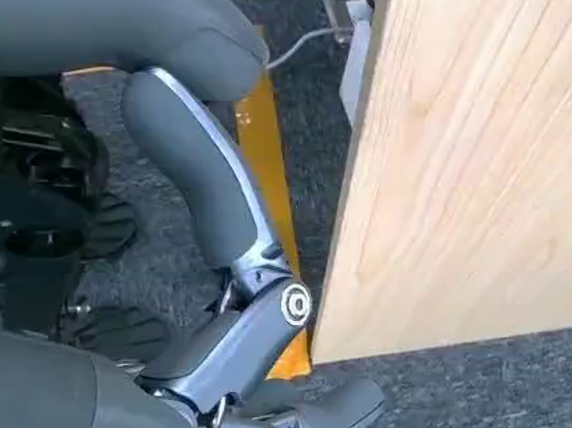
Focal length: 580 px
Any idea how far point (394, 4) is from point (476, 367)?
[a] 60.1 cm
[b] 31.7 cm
[a] 60.1 cm
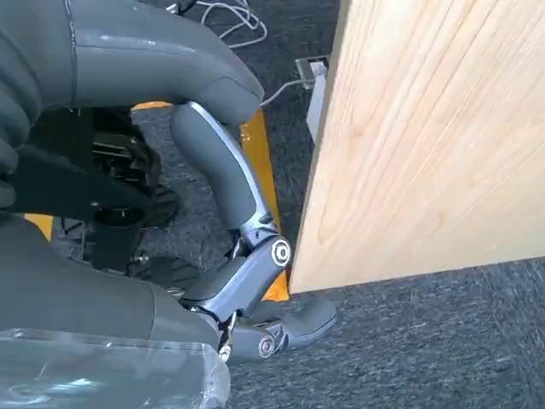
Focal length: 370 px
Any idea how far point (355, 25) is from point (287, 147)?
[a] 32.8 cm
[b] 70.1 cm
[b] 70.1 cm
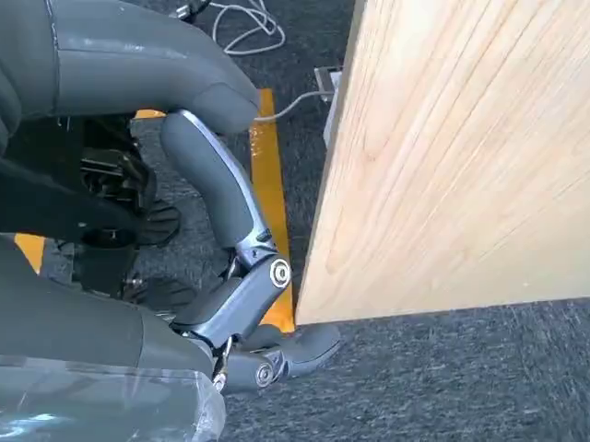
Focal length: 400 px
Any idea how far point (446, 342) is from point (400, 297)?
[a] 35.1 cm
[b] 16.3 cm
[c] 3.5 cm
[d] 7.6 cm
[b] 16.3 cm
